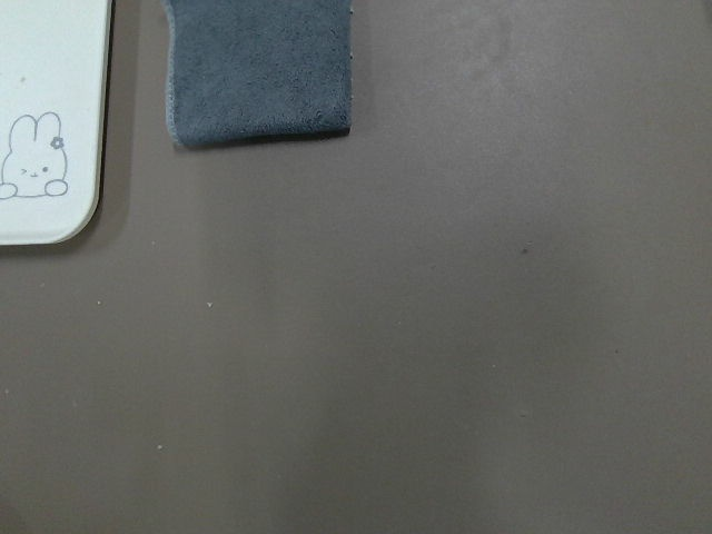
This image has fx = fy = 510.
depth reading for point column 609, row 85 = 31.0 centimeters
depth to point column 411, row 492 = 29.9 centimeters
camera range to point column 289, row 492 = 31.0 centimeters
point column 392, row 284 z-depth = 31.6 centimeters
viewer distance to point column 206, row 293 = 33.5 centimeters
